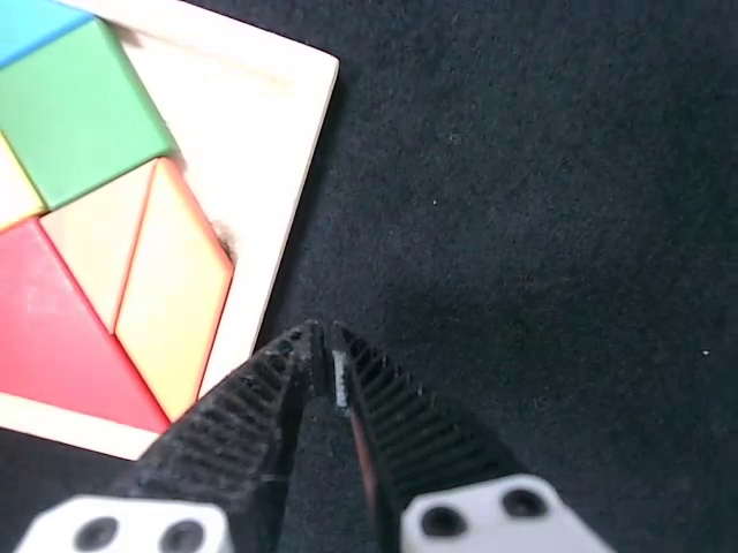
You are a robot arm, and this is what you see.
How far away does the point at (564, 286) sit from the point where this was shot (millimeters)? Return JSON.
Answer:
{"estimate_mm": 159}
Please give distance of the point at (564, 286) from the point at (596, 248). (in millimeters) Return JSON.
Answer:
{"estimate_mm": 15}
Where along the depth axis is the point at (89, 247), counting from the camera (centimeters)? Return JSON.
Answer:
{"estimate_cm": 13.9}
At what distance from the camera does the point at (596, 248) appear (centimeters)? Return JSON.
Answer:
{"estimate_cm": 15.8}
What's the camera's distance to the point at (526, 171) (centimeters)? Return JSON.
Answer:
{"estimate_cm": 15.3}
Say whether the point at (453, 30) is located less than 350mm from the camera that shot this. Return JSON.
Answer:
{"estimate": true}
